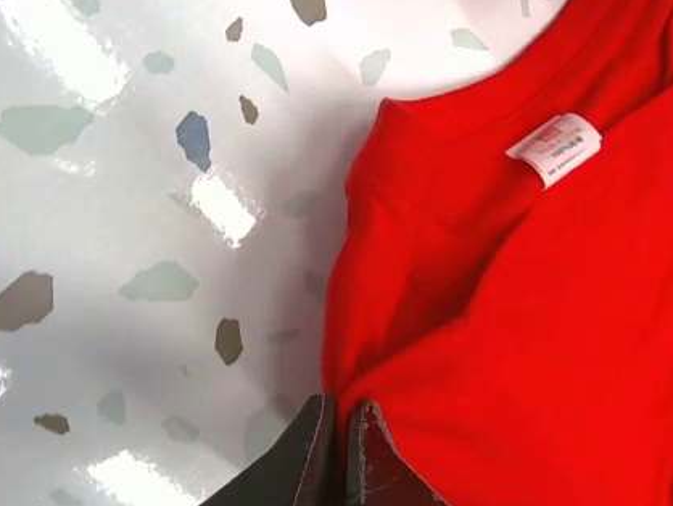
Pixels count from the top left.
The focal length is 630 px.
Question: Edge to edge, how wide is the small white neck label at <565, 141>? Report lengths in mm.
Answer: 19 mm

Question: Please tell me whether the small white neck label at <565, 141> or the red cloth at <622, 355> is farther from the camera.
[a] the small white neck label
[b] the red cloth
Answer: [b]

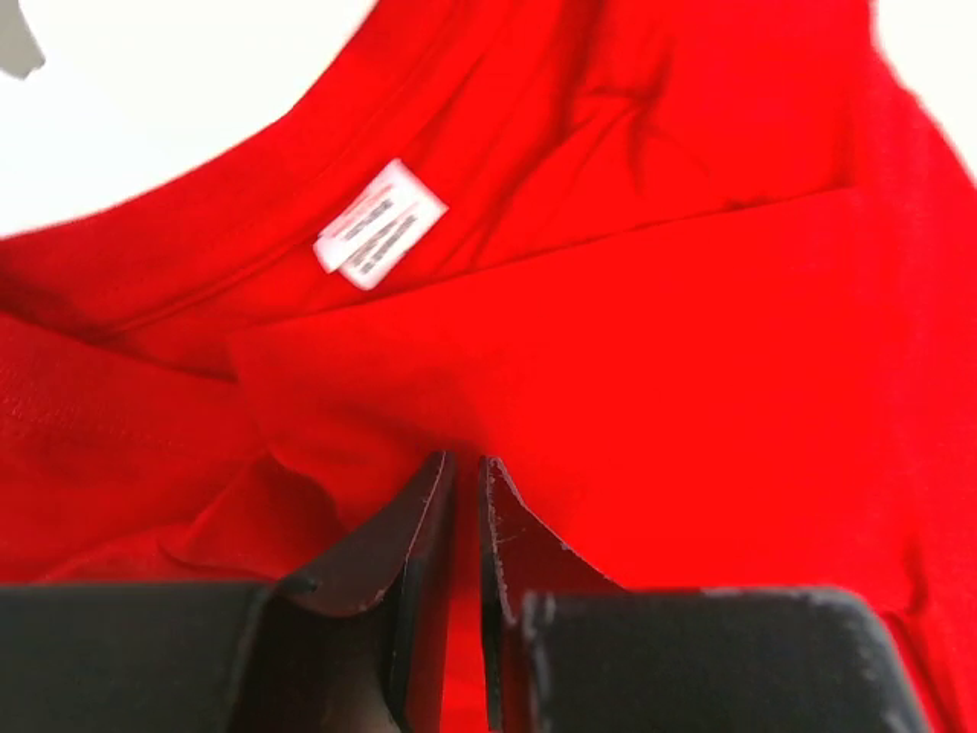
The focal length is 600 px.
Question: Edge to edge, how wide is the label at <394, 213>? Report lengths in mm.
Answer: 16 mm

